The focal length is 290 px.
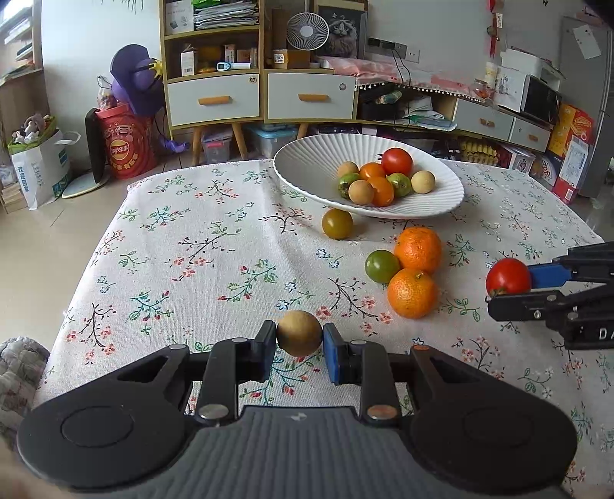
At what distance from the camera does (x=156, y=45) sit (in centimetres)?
87.5

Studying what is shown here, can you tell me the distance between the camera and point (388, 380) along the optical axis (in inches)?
3.03

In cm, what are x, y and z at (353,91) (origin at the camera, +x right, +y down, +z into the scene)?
(22.4, -69.8, 100.0)

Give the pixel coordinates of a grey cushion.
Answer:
[19, 361]

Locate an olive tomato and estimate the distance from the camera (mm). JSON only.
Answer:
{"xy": [337, 223], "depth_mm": 245}

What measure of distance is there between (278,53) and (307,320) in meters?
1.104

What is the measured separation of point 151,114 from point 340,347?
1251 mm

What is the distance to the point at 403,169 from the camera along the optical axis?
29.5cm

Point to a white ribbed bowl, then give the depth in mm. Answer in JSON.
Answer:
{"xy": [307, 169], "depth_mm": 312}

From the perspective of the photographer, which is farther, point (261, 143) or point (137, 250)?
point (261, 143)

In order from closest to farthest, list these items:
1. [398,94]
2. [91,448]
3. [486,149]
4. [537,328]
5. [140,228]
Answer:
1. [91,448]
2. [537,328]
3. [140,228]
4. [398,94]
5. [486,149]

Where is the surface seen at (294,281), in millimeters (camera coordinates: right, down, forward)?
(-3, 14, 216)

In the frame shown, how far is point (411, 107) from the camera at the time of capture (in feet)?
3.611

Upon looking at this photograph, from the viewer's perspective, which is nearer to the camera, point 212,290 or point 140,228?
point 212,290

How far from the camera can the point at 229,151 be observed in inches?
44.93

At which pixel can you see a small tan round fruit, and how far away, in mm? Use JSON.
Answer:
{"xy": [299, 333], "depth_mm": 145}

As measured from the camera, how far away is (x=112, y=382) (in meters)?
0.062

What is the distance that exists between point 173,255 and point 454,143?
4.706ft

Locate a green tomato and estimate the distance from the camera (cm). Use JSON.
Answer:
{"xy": [382, 266], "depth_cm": 20.6}

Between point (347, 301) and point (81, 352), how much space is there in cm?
20.2

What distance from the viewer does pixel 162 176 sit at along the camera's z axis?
1.154ft

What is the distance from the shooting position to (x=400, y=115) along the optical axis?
1.100 meters
